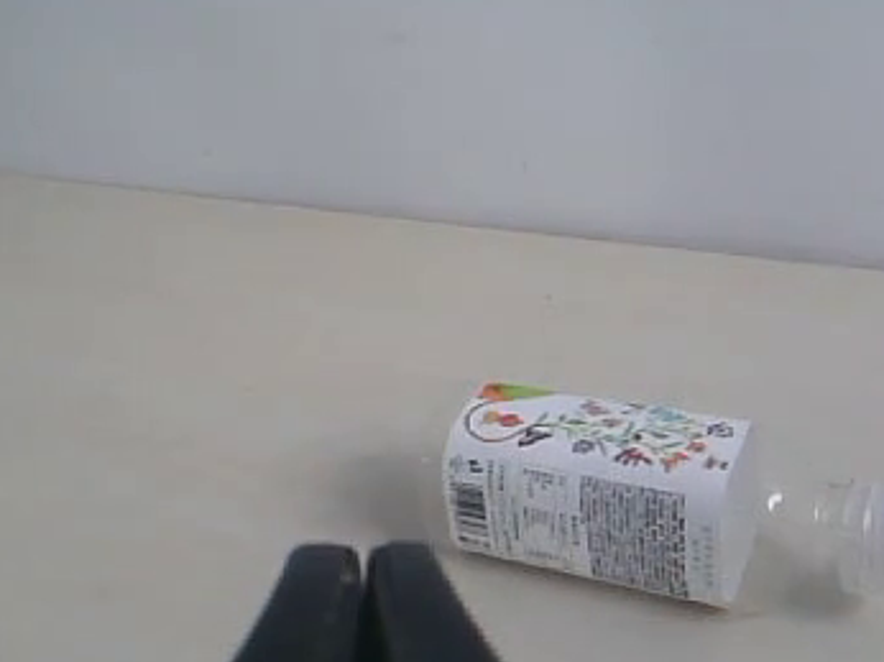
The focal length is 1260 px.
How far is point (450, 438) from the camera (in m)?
0.51
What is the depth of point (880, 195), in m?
0.68
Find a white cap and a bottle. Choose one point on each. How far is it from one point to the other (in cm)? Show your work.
White cap: pixel (875, 550), depth ≈ 44.5 cm
Bottle: pixel (652, 499), depth ≈ 46.6 cm
Offset across the image ≈ 7.4 cm
Depth offset = 46.6 - 44.5 = 2.1 cm
Total distance = √(offset across the image² + depth offset²) = √(7.4² + 2.1²) = 7.7 cm
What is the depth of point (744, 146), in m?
0.70
